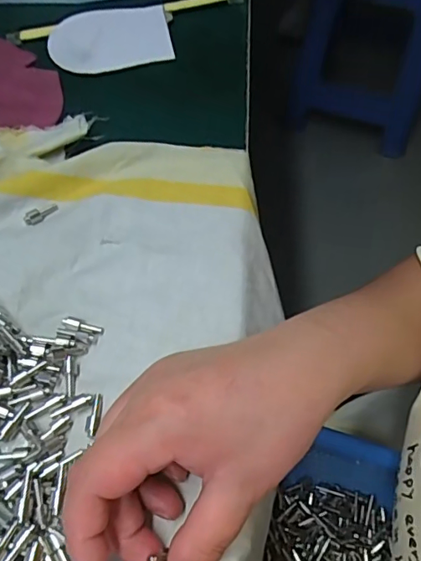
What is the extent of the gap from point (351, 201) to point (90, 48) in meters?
1.394

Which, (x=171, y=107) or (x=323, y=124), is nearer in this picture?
(x=171, y=107)

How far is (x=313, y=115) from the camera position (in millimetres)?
1463

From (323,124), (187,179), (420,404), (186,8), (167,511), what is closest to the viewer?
(167,511)

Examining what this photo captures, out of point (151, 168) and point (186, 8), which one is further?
point (186, 8)

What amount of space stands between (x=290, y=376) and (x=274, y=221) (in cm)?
156.7

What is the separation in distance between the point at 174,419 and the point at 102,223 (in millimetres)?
167

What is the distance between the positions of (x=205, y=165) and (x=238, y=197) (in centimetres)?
3.6

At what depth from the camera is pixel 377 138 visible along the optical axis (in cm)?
151.1

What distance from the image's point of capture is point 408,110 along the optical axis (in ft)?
4.669

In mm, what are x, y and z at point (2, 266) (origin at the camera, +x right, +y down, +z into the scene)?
(-123, -8, 302)

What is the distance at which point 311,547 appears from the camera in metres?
0.348

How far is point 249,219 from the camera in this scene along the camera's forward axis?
13.09 inches

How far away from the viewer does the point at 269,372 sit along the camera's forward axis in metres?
0.209

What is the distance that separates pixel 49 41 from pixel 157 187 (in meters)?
0.187

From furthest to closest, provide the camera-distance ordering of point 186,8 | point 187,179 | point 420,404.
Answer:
point 186,8 → point 187,179 → point 420,404

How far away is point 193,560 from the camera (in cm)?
20.4

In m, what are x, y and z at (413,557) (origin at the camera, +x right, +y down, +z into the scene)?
(0.097, 0.132, 0.237)

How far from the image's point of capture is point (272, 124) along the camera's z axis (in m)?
1.504

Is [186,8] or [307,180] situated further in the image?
[307,180]

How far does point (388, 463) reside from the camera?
0.340 m

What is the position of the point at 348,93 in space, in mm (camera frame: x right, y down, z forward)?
(369, -499, 1399)
